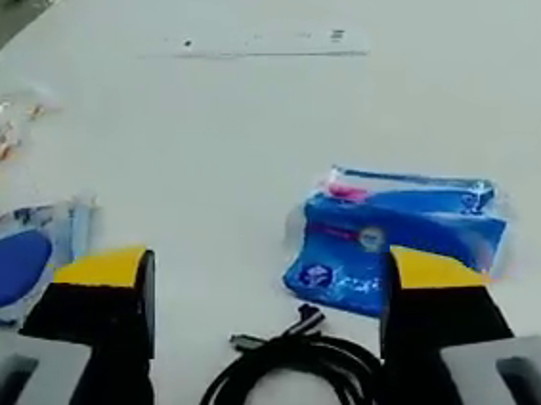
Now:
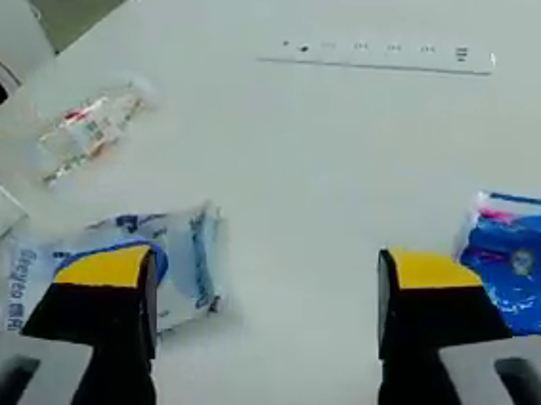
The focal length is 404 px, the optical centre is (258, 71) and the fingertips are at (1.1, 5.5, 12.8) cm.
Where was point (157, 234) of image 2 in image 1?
[44, 223]
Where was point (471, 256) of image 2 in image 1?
[315, 236]
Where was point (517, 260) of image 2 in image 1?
[365, 238]
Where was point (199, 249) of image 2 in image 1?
[72, 234]
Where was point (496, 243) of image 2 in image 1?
[340, 221]
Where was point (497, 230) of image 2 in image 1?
[336, 207]
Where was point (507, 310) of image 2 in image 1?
[360, 289]
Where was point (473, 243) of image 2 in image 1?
[313, 221]
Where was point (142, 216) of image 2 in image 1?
[33, 208]
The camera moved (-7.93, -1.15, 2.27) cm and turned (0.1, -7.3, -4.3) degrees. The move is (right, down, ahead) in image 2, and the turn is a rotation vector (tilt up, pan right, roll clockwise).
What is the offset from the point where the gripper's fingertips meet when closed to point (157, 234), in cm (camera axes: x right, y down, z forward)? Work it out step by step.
Same point in image 1: (44, 223)
Lens distortion: too large to triangulate
Estimated depth ≈ 31.6 cm
Right of the camera ≈ -8.6 cm
Down from the camera ≈ 13.8 cm
Offset = (right, down, depth) - fingertips = (-8.6, 13.8, 31.6) - (1.1, 5.5, 12.8) = (-9.7, 8.3, 18.8) cm
Between the fingers? no
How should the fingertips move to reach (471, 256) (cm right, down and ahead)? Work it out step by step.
Same point in image 1: (315, 236)
Lens distortion: too large to triangulate
Estimated depth ≈ 21.8 cm
Right of the camera ≈ 13.9 cm
Down from the camera ≈ 12.2 cm
Offset = (right, down, depth) - fingertips = (13.9, 12.2, 21.8) - (1.1, 5.5, 12.8) = (12.8, 6.7, 9.0) cm
Between the fingers? no
